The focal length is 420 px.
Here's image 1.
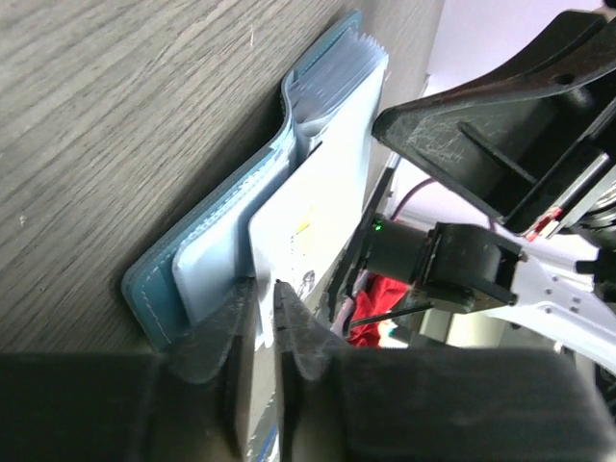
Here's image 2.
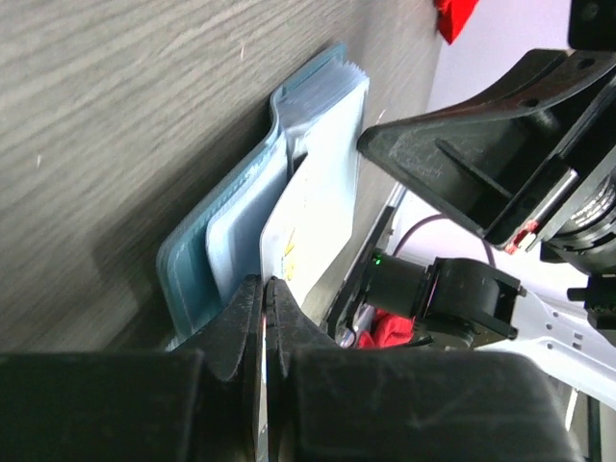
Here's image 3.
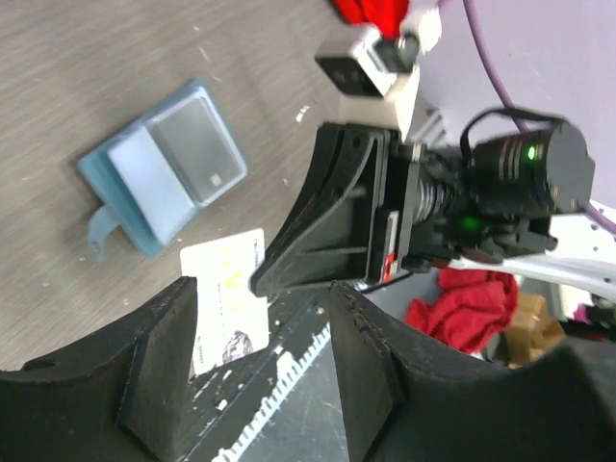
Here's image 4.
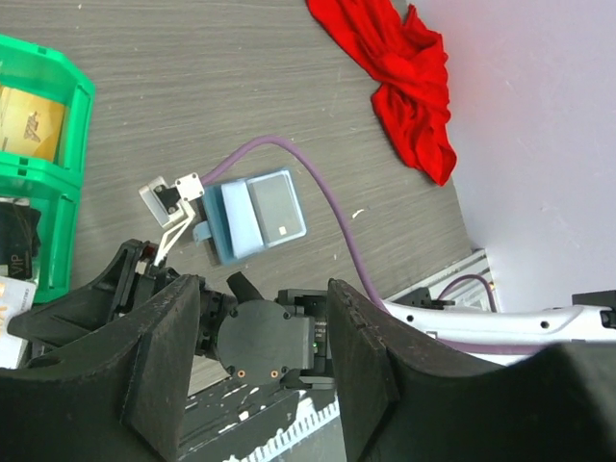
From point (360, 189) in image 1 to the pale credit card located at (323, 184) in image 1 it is 2 in.
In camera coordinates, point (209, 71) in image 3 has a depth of 17 in.
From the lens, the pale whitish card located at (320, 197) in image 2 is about 7 in away.
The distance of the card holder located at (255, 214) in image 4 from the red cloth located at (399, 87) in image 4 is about 16 in.
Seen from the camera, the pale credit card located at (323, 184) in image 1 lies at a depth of 6 in.
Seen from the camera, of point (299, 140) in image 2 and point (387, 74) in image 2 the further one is point (387, 74) in image 2.
